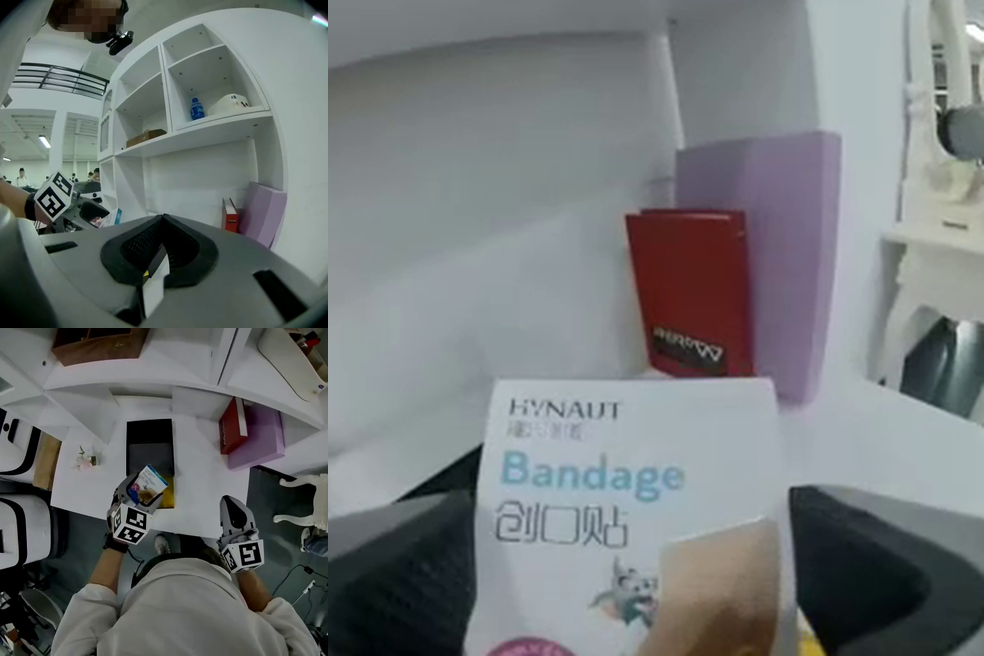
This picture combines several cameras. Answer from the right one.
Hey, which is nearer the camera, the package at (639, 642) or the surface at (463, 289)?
The package at (639, 642) sits closer.
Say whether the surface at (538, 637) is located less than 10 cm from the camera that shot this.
Yes
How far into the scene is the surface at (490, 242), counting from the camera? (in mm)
It's roughly 453 mm from the lens.
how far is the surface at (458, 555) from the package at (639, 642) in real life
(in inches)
Somewhere around 1.7 in.
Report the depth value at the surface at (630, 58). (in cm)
Estimated at 48.3 cm.
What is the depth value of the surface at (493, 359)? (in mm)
That's 498 mm.
